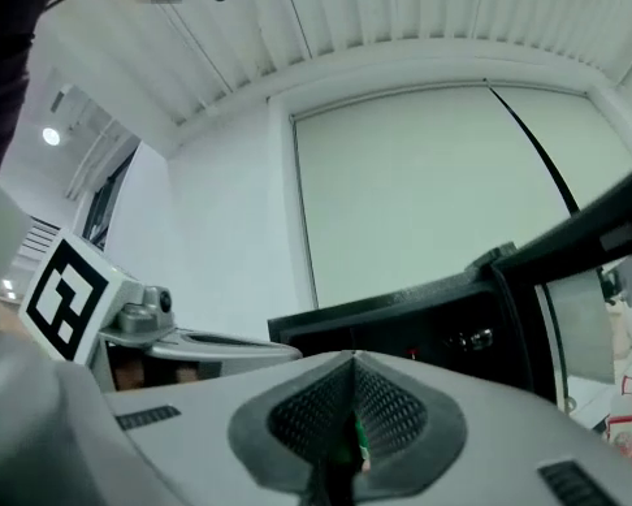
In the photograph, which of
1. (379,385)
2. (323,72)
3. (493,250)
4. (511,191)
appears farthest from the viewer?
(323,72)

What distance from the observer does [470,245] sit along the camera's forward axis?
33.41 inches

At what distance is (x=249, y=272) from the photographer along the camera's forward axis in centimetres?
97.1

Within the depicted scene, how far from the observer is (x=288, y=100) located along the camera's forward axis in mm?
1341

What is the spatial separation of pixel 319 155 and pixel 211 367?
1365 mm

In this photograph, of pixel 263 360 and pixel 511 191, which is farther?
pixel 511 191

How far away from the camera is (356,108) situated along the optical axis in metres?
1.300

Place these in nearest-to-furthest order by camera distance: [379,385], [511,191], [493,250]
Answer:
[379,385] < [493,250] < [511,191]

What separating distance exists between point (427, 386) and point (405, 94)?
189.5cm

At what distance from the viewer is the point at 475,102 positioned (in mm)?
1034

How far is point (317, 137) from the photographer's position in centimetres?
131.8

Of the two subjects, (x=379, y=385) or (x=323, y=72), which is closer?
(x=379, y=385)

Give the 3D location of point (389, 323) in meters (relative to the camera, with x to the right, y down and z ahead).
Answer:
(0.105, 0.105, 0.266)

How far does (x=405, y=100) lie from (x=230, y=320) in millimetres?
1906

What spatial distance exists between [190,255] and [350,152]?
1.215 metres

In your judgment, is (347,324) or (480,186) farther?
(480,186)

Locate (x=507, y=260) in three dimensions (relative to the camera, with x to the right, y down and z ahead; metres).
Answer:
(0.214, 0.010, 0.158)

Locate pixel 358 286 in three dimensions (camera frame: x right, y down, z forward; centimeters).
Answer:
(21.0, 17.2, 96.4)

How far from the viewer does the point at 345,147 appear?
122.4 centimetres

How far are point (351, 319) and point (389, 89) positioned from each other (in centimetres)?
180.4

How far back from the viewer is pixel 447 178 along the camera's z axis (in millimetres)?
969

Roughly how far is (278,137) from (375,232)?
858mm

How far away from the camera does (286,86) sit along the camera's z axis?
1.308 metres
